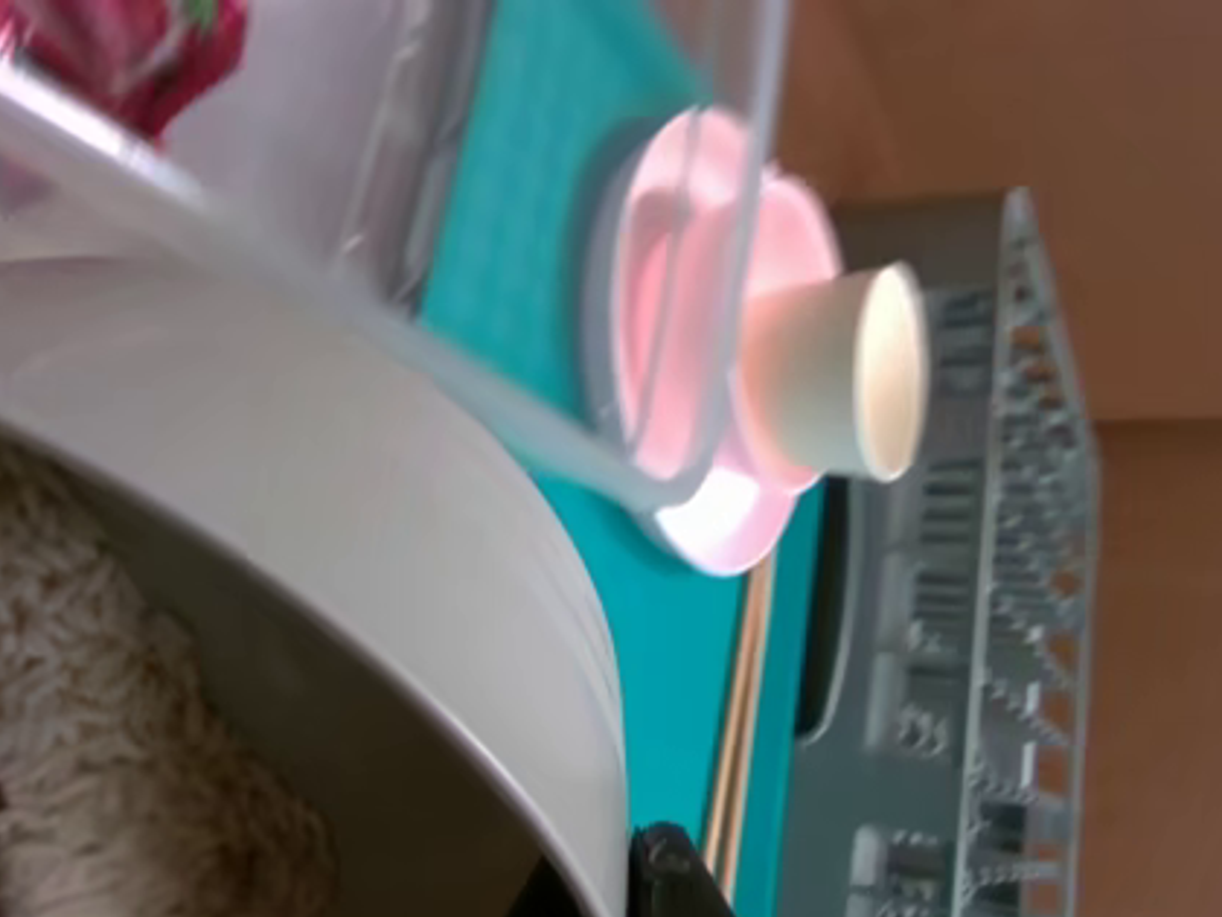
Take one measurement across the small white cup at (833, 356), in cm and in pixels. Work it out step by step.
Physical size ≈ 6.5 cm
Edge pixels: (826, 285), (845, 473)
Size in pixels = √((845 - 826)² + (473 - 285)²) = 189 px
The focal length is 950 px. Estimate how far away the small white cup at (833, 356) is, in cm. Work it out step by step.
Depth = focal length × physical size / size in pixels = 950 × 6.5 / 189 = 32.7 cm
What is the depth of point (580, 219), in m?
0.33
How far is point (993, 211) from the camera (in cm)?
51.6
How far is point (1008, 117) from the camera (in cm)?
63.6
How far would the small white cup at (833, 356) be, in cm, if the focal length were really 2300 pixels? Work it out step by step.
Depth = focal length × physical size / size in pixels = 2300 × 6.5 / 189 = 79.1 cm
